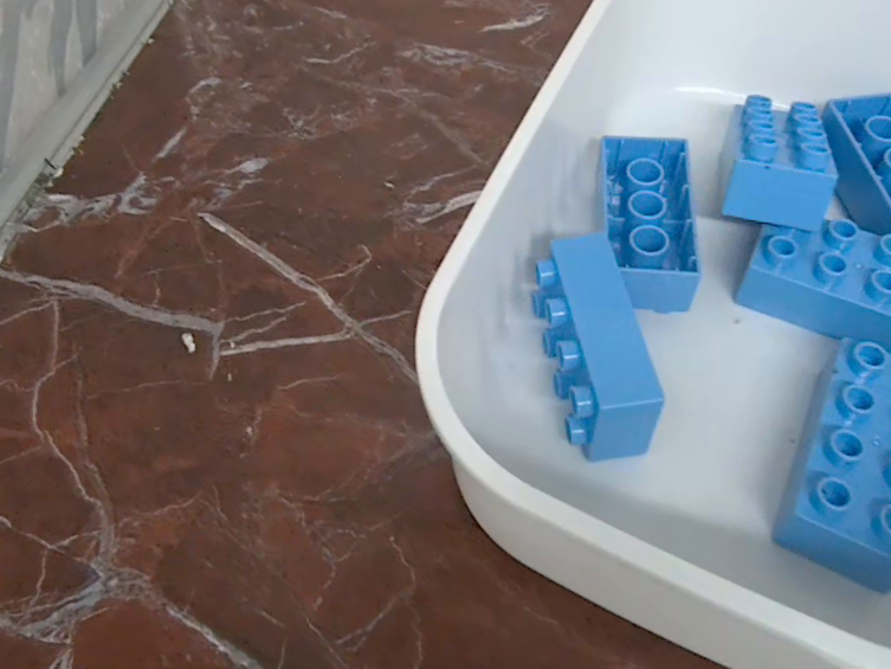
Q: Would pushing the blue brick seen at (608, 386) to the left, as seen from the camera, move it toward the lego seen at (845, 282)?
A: No
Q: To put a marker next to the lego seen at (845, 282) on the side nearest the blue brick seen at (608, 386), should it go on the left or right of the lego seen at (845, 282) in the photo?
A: Left
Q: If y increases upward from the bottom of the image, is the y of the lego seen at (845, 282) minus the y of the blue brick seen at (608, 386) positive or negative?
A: Positive
